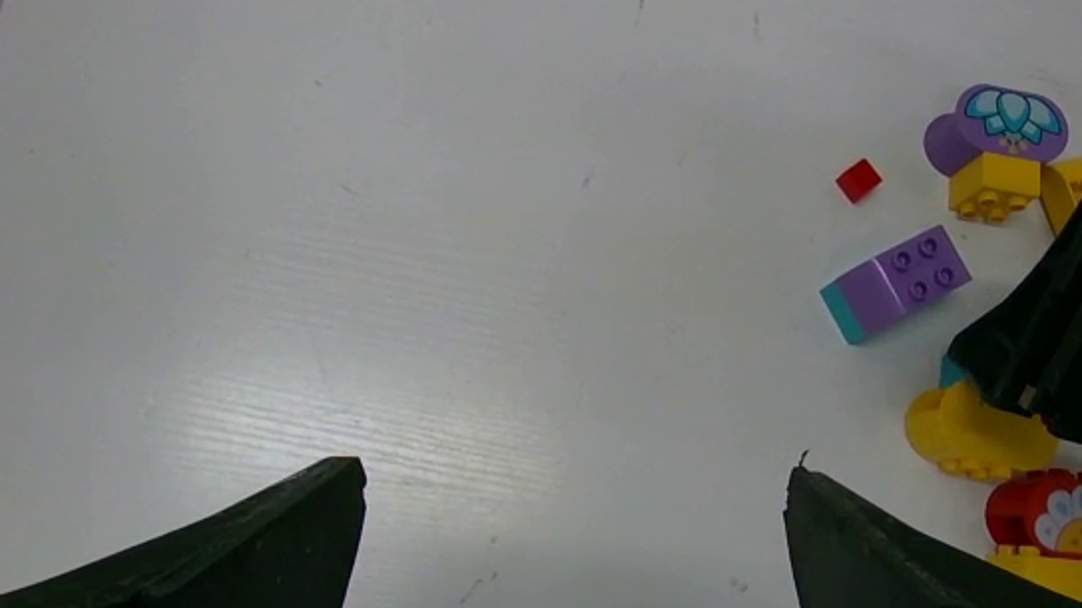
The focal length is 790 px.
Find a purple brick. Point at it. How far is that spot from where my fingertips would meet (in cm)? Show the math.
Where the fingertips would meet: at (569, 481), depth ≈ 14.9 cm
Purple brick: at (923, 268), depth ≈ 36.9 cm
Ahead = object depth − fingertip depth = 36.9 − 14.9 = 22.0 cm
Right of the fingertips ≈ 15.8 cm
Down from the fingertips ≈ -7.6 cm
Total distance = √(ahead² + right² + down²) = √(22.0² + 15.8² + (-7.6)²) = 28.1 cm
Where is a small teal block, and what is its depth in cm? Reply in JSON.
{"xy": [833, 298], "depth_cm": 39.3}
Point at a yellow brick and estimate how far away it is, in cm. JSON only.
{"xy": [993, 186], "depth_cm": 39.0}
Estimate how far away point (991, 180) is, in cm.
39.0
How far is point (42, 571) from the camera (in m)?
0.334
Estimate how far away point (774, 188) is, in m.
0.408
